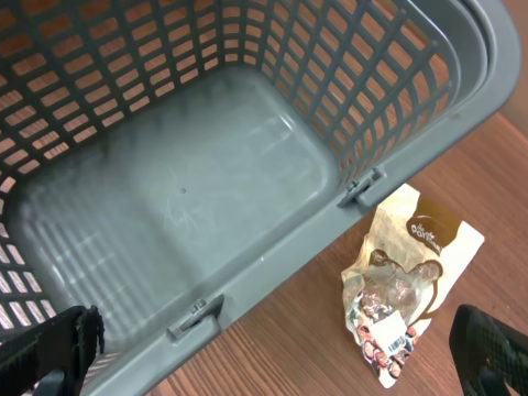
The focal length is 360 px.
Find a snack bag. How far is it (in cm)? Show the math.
Position in the image: (422, 243)
Edge pixels: (356, 341), (441, 207)
Size in pixels = √((441 - 356)² + (341 - 207)²) = 159 px
Physical size ≈ 19.6 cm
Distance = focal length · physical size / size in pixels = 360 · 19.6 / 159 = 44.4 cm
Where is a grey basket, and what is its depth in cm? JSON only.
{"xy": [168, 138], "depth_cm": 44.7}
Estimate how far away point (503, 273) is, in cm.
47.4
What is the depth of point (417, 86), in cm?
29.9
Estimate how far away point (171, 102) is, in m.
0.457
